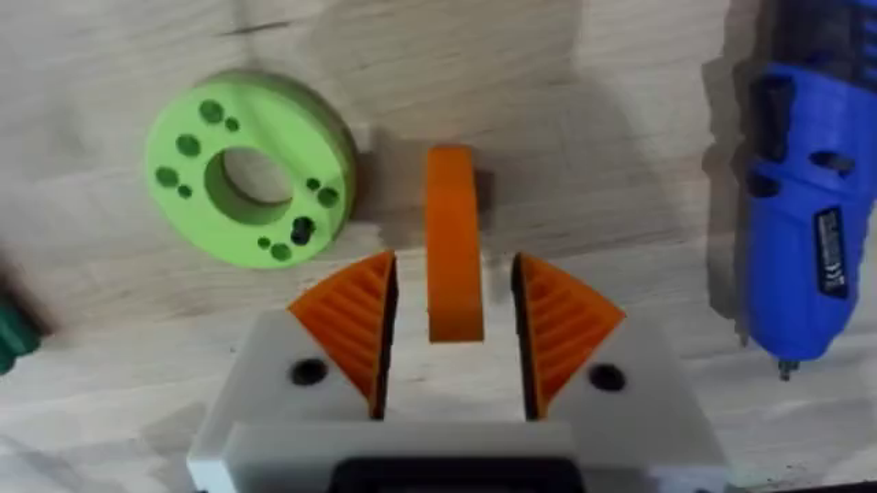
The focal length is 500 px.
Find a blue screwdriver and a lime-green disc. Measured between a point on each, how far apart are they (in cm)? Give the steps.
Blue screwdriver: at (811, 180), depth ≈ 20.0 cm
Lime-green disc: at (251, 111), depth ≈ 20.2 cm
Difference across the image ≈ 22.6 cm
Depth difference = 20.2 - 20.0 = 0.2 cm
Straight-line distance = √(difference across the image² + depth difference²) = √(22.6² + 0.2²) = 22.6 cm
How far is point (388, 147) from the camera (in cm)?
23.2
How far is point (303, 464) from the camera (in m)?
0.100
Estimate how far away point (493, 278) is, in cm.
27.1
